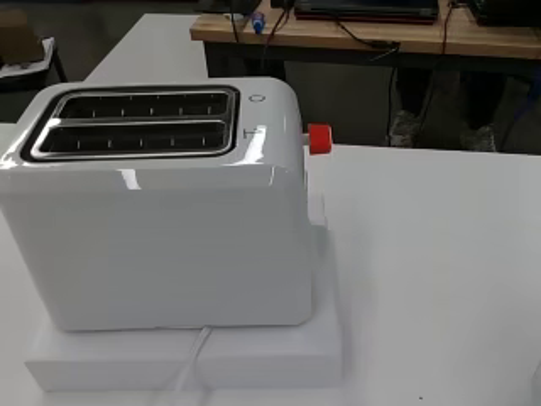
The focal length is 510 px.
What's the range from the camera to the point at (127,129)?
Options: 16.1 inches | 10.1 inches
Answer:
16.1 inches
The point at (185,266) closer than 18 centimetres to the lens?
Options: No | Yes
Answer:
No
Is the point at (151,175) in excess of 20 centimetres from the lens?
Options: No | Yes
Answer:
Yes
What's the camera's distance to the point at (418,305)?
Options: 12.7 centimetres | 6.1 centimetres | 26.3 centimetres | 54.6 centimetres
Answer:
54.6 centimetres
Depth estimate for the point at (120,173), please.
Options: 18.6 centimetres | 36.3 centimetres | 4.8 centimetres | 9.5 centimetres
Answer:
36.3 centimetres
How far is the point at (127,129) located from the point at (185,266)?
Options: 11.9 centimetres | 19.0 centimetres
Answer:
11.9 centimetres
